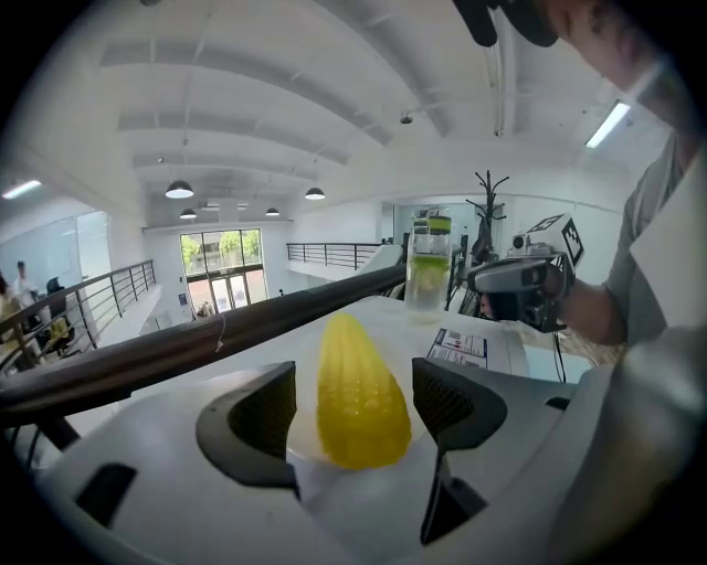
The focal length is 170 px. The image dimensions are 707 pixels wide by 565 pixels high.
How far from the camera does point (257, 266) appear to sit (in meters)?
6.877

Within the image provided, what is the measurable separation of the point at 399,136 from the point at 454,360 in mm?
4744

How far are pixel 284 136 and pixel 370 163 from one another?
7.804 feet

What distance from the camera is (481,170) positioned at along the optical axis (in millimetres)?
2667

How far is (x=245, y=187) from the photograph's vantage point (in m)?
4.889

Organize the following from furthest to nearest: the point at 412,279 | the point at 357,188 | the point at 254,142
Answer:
1. the point at 357,188
2. the point at 254,142
3. the point at 412,279

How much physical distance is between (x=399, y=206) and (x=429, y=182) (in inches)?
80.15

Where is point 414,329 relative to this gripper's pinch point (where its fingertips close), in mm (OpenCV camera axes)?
(77, 16, 117)

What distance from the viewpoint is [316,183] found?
17.977ft

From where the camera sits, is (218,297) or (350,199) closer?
(350,199)

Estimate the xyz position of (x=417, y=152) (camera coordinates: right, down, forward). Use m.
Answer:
(1.501, -3.157, 3.354)

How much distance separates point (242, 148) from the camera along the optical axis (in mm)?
2940

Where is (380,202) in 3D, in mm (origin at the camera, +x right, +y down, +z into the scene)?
(729, -2318, 4587)

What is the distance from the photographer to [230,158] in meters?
3.173

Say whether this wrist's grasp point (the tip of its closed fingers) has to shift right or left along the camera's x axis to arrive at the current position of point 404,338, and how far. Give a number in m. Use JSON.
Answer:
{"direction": "right", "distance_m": 0.056}

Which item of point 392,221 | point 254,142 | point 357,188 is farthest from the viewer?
point 392,221

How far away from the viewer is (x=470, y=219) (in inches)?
167.76

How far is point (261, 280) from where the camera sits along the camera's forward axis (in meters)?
7.119

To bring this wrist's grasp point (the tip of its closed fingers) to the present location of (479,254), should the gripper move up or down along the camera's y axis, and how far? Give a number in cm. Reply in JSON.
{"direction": "up", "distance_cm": 27.4}

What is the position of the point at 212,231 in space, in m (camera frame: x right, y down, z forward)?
(-5.713, -2.018, 5.330)

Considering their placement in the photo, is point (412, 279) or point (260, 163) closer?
point (412, 279)

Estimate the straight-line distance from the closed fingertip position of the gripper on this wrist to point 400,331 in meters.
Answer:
0.128

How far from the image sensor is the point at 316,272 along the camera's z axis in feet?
20.059

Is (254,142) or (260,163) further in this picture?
(260,163)

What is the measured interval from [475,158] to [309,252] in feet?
20.115

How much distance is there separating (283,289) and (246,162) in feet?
17.829

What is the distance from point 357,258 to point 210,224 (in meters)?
5.428
